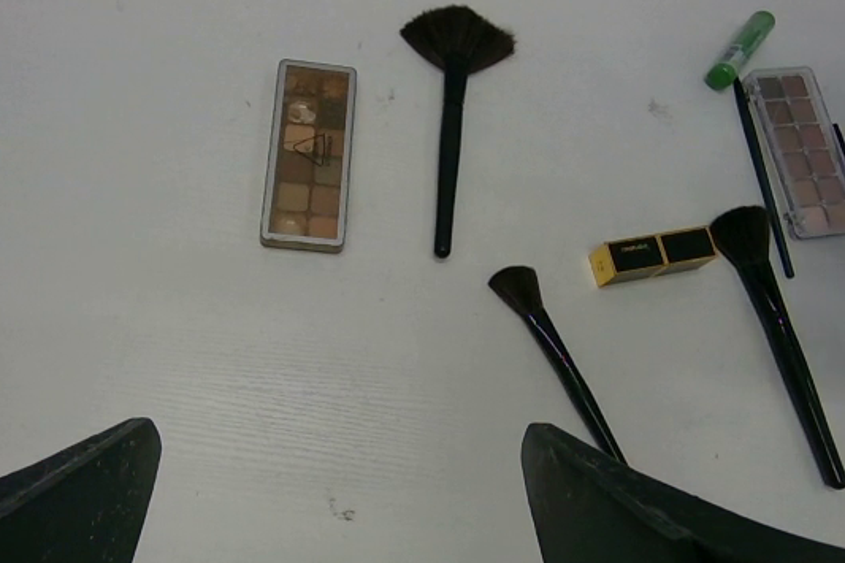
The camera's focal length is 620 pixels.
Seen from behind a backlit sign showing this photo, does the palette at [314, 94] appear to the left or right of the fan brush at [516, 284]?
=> right
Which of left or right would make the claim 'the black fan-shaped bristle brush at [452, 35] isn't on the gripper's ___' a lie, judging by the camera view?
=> right
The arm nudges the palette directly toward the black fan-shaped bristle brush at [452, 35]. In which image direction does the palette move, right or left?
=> right
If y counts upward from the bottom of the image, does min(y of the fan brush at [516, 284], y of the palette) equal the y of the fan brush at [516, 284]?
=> yes
